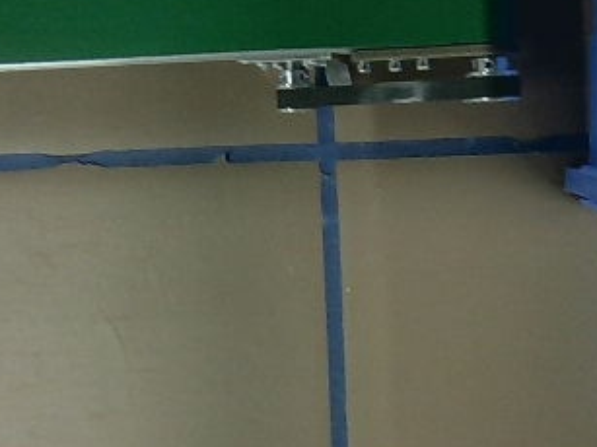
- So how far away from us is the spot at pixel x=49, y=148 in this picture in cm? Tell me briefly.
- Approximately 52.9 cm.
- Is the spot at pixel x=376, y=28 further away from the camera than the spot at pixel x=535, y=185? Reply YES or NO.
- NO
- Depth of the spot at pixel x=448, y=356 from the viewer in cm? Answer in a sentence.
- That's 52.2 cm.
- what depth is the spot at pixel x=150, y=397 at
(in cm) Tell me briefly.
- Somewhere near 54.3 cm.
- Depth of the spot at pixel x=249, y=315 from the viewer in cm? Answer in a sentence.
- I'd estimate 53.1 cm.
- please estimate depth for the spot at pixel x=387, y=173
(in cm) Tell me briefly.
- Roughly 51.2 cm from the viewpoint.
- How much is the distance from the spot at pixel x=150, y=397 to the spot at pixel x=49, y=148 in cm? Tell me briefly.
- Close to 15.6 cm.
